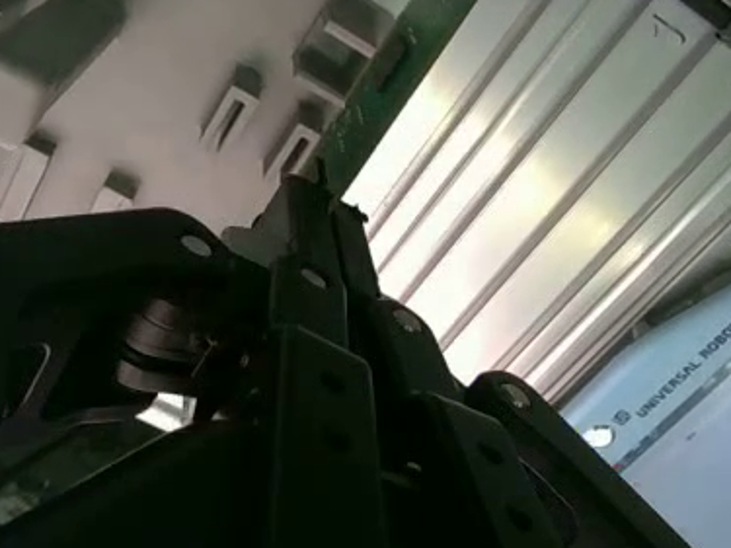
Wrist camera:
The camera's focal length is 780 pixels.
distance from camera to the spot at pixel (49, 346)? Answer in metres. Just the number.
0.095
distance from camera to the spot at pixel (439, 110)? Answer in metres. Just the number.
0.399
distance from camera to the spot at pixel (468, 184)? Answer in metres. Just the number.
0.421
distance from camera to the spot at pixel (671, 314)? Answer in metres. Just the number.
0.448
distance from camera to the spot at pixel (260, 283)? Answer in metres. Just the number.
0.126
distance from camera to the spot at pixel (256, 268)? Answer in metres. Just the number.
0.130
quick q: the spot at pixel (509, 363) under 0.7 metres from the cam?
yes
